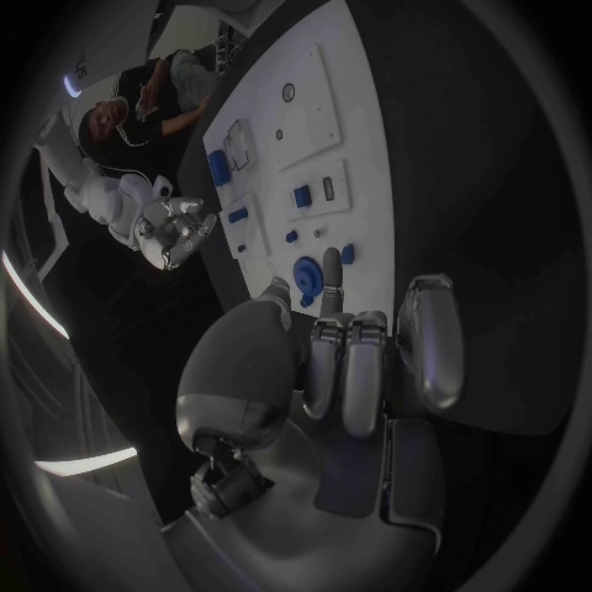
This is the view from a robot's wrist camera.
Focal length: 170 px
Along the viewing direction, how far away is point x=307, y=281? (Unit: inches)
10.8 in.

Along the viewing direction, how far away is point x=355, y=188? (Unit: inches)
7.1 in.

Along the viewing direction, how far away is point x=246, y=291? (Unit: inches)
19.3 in.

